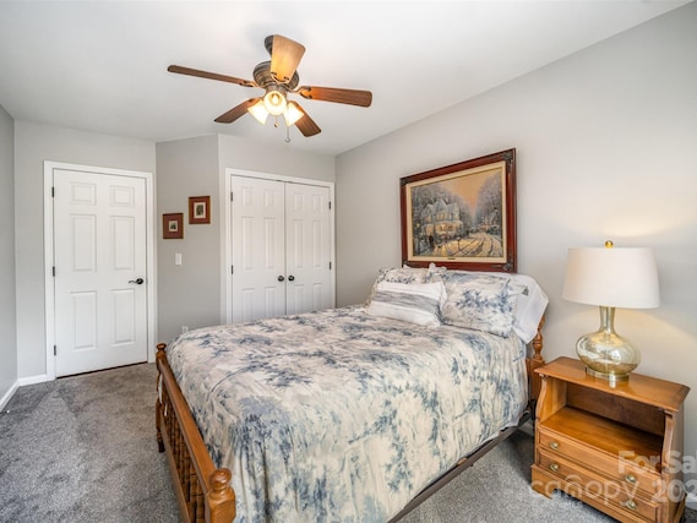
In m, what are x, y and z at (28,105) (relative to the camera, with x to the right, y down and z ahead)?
(-2.70, -1.32, 2.76)

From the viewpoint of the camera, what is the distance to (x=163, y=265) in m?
3.65

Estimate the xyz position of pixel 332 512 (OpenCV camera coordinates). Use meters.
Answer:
(-0.06, 0.89, 1.14)

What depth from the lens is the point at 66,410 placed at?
2.59 m

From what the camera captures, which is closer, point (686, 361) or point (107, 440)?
point (686, 361)

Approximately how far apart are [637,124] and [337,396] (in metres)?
2.20

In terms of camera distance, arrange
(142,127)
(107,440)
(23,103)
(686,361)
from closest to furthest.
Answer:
(686,361) → (107,440) → (23,103) → (142,127)

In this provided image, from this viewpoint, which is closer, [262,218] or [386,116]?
[386,116]

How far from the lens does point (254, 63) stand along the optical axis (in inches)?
84.1

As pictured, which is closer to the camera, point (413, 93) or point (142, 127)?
point (413, 93)

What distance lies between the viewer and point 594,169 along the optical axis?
1.98m

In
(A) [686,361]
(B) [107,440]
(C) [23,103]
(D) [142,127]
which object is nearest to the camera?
(A) [686,361]

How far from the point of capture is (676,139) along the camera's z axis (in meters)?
1.67

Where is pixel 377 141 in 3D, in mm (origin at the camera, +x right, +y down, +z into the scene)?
(329, -1334, 3565)

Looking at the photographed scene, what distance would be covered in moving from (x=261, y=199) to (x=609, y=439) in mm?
3532

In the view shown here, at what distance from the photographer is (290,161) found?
391 centimetres

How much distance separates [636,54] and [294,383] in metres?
2.54

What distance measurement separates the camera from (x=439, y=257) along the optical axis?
2.90 m

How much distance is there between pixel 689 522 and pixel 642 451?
1.36ft

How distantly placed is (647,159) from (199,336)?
2765mm

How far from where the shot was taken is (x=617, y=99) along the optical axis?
1.88 m

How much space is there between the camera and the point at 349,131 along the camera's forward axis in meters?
3.39

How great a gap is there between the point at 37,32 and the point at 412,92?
2379 millimetres
